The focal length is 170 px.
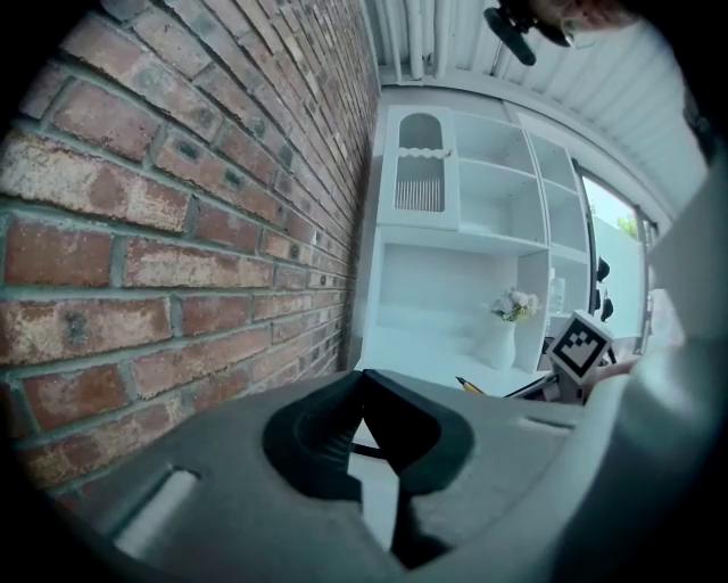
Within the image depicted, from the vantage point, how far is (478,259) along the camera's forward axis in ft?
2.59

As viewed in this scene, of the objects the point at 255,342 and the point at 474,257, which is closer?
the point at 255,342

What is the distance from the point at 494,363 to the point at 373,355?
0.51 m

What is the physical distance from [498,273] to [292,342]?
3.218ft

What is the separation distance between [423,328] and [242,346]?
2.663 feet

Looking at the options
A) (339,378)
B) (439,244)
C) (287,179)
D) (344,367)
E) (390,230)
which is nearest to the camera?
(339,378)

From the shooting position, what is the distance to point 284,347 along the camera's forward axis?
1.174 feet

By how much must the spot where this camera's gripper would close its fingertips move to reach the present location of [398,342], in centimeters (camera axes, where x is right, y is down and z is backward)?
(16.6, 22.0, -69.5)

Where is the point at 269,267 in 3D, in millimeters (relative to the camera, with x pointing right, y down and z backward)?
(-170, -35, -288)

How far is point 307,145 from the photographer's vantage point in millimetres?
323

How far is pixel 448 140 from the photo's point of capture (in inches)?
21.25

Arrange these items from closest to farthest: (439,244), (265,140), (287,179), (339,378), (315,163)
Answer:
(339,378)
(265,140)
(287,179)
(315,163)
(439,244)

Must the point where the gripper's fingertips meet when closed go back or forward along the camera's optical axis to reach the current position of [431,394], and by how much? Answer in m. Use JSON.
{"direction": "back", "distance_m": 0.038}

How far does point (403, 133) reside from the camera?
1.934 ft

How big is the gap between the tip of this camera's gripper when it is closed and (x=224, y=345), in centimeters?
23.2

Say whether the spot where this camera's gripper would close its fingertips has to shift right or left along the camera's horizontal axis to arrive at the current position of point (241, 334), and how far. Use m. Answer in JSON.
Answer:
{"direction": "left", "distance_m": 0.202}

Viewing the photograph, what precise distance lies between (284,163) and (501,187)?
0.92 m

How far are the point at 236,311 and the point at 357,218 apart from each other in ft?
2.37

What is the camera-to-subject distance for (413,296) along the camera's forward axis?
866 millimetres

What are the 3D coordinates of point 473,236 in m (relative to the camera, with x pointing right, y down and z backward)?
(0.409, -0.185, -0.558)

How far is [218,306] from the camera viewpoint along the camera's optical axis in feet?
0.64

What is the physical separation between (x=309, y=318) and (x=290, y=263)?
181mm

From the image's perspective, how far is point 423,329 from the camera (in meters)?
0.85

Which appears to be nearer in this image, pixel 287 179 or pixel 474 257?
pixel 287 179

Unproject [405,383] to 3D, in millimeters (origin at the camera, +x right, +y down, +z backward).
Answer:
(23, 53, -86)

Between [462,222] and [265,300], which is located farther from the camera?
[462,222]

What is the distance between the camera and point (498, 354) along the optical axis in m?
0.57
